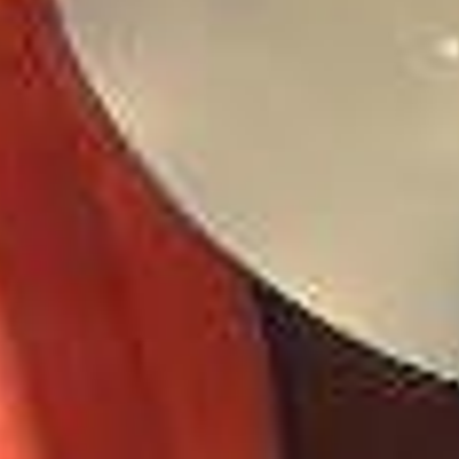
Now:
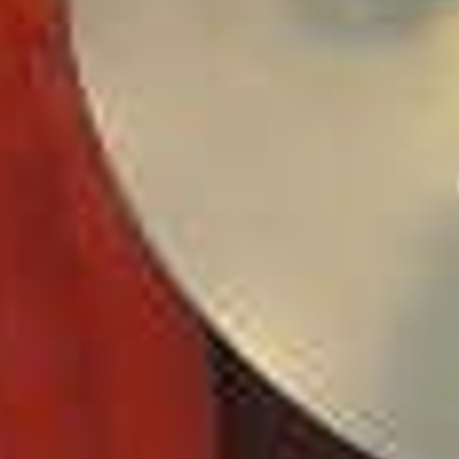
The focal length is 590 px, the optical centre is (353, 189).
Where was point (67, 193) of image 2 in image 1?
[90, 160]
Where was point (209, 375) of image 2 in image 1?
[255, 319]
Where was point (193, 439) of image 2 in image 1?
[245, 385]
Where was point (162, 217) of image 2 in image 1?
[158, 141]
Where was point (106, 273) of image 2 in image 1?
[139, 233]
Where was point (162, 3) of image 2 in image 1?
out of view
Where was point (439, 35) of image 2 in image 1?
out of view
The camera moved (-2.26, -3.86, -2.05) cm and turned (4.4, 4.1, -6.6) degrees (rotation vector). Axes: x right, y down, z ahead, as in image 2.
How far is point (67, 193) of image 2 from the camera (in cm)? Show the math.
Match in image 1: (90, 160)
Lens distortion: too large to triangulate
Depth by eye ≈ 91.5 cm
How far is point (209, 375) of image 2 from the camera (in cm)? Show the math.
Match in image 1: (255, 319)
Lens distortion: too large to triangulate
Depth by eye ≈ 113.1 cm
